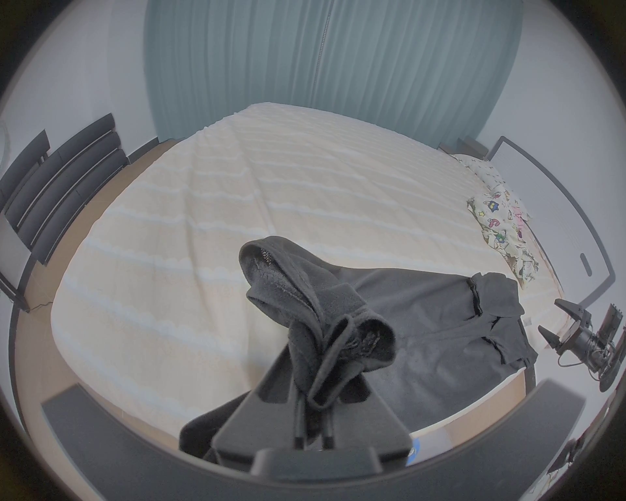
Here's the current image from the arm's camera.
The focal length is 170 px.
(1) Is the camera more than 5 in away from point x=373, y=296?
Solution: Yes
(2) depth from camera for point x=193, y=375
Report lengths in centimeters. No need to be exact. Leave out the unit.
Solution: 11
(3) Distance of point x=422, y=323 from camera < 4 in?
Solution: No
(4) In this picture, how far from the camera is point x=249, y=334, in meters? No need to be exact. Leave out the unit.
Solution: 0.15
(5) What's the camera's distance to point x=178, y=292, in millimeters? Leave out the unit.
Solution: 154
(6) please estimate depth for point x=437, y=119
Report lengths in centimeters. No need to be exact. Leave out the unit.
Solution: 108
